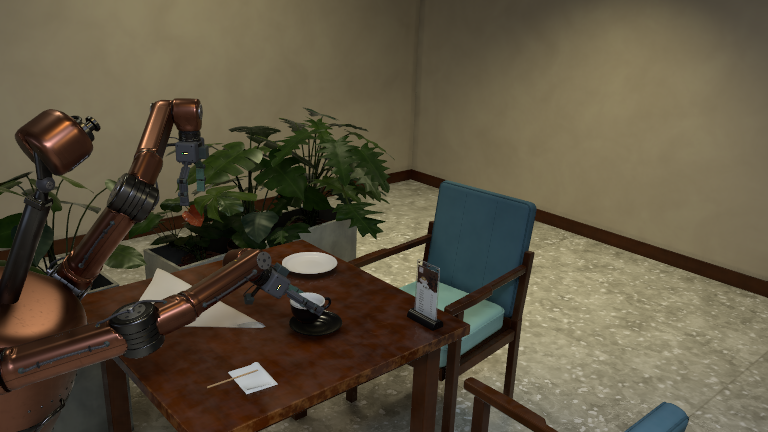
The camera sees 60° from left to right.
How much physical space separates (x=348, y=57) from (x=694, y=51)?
2.60m

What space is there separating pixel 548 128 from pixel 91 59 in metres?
3.23

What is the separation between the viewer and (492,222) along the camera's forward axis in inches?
109.48

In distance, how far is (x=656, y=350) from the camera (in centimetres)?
341.4

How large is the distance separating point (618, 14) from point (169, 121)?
355.5 centimetres

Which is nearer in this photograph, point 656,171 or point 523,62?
point 656,171

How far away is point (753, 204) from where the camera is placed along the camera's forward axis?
4044mm

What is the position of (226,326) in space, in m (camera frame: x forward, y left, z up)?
(1.958, 0.466, -0.327)

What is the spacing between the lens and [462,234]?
2.88 m

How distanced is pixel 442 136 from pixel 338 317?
408.8cm

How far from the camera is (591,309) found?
3.83 meters

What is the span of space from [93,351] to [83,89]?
10.391ft

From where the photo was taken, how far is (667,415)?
1.35 m

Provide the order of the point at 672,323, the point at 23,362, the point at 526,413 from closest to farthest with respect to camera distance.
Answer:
1. the point at 23,362
2. the point at 526,413
3. the point at 672,323

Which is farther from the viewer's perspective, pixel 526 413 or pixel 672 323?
pixel 672 323

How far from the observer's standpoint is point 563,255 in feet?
15.13

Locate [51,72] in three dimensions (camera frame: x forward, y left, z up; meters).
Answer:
(3.990, 2.007, 0.866)

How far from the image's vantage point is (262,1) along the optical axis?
188.61 inches

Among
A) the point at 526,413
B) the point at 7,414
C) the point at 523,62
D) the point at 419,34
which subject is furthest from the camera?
the point at 419,34

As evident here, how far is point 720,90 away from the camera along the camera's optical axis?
13.329 feet

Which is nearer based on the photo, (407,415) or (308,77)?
(407,415)

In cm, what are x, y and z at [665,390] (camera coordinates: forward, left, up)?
(306.8, -130.7, -81.0)

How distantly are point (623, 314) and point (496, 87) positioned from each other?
228.6 centimetres
